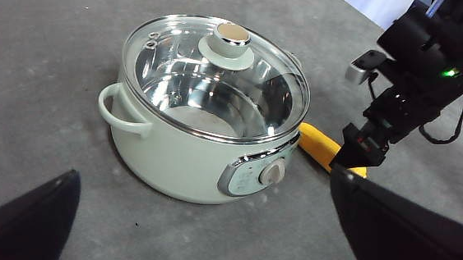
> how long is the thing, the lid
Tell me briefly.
The span of the lid along its longest direction is 236 mm.
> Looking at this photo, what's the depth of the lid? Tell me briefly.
The distance between the lens and the lid is 594 mm.
